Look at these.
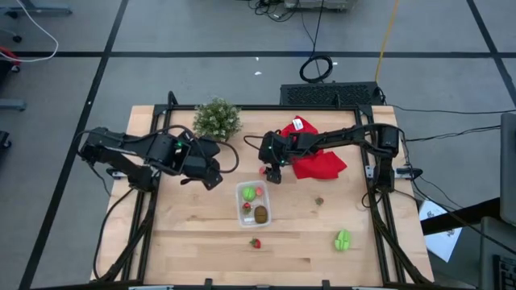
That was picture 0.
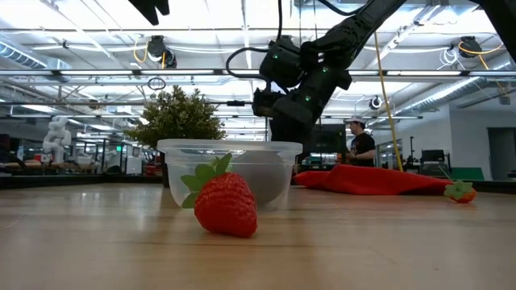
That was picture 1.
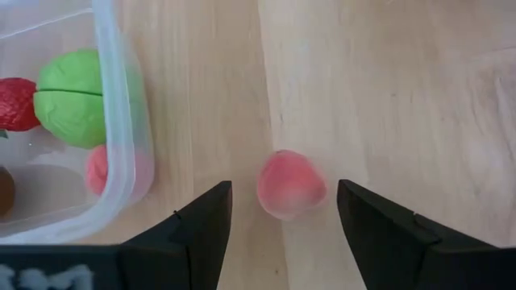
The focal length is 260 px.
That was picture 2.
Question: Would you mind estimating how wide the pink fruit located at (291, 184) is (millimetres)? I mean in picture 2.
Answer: 33 mm.

